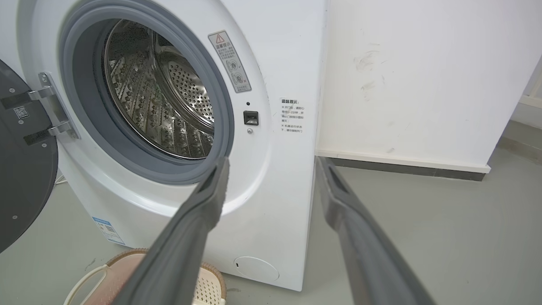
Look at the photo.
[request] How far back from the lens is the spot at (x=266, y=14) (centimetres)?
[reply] 24.0 cm
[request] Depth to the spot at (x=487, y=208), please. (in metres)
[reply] 0.765 m
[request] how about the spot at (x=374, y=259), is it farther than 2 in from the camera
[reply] yes
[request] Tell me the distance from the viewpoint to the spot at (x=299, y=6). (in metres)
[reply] 0.229 m
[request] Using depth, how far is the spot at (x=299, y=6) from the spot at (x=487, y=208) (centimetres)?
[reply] 99.3 cm
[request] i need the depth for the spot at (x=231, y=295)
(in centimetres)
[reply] 57.3 cm
